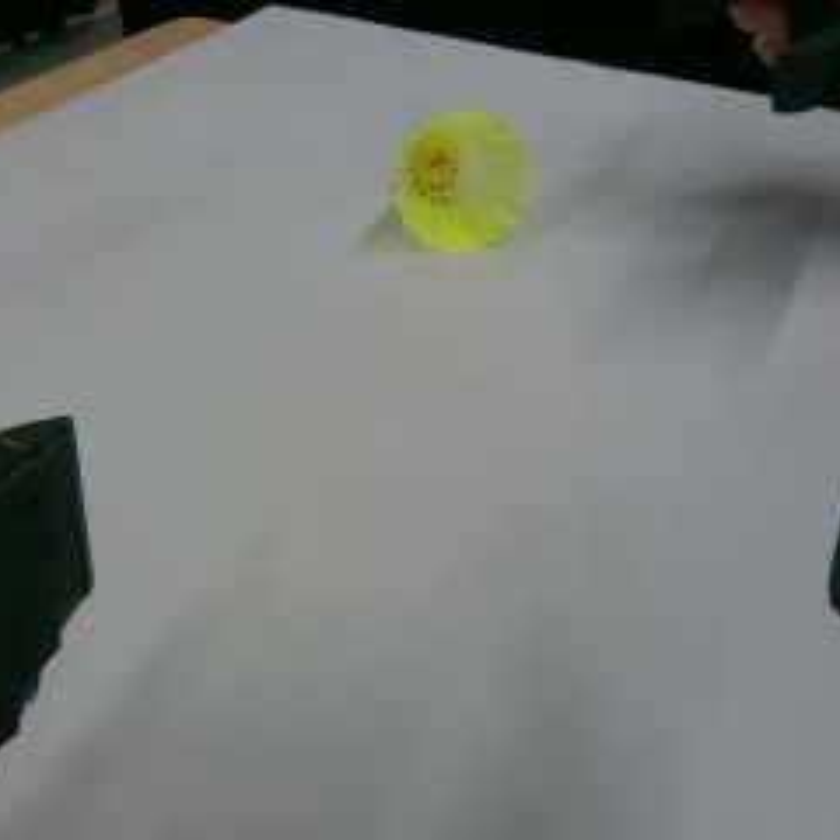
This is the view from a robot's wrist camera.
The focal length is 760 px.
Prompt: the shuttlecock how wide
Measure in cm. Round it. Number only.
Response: 6

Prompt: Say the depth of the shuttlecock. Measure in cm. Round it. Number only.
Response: 36

